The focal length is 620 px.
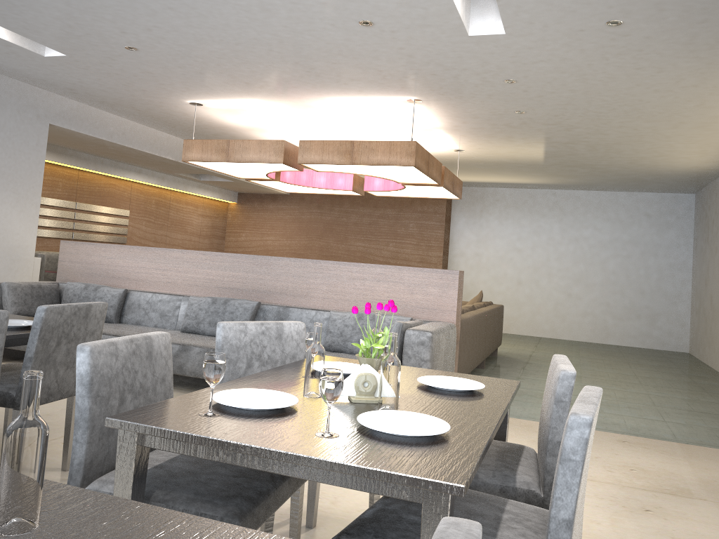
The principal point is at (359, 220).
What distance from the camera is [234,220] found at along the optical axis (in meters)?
11.9

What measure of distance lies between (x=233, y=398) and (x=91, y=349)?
1.21 ft

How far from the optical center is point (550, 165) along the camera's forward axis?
8.30 metres

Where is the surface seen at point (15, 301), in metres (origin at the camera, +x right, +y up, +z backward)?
(-2.79, -0.66, -5.04)

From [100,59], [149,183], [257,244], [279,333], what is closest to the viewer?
[279,333]

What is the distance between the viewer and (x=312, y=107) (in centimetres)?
614

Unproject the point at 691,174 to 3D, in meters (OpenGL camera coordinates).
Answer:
(4.38, 0.61, -8.18)

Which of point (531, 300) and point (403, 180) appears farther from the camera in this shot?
point (531, 300)

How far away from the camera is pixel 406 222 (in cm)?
1084

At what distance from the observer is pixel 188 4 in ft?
12.4

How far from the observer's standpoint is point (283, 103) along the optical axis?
606 cm

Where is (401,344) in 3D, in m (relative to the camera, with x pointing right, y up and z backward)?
(0.27, -0.79, -3.96)

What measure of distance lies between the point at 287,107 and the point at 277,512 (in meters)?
4.40

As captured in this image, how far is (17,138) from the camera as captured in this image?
5.96 m

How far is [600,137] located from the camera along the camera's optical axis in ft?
21.3

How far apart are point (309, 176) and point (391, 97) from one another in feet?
7.99

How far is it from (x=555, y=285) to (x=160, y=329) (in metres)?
7.26

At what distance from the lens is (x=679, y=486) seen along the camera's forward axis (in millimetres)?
3152

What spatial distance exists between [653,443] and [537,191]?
7.03 metres

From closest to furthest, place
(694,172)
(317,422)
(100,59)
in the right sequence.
(317,422), (100,59), (694,172)

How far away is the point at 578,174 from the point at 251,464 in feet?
27.5

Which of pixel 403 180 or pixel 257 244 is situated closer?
pixel 403 180

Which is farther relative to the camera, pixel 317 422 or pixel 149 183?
pixel 149 183
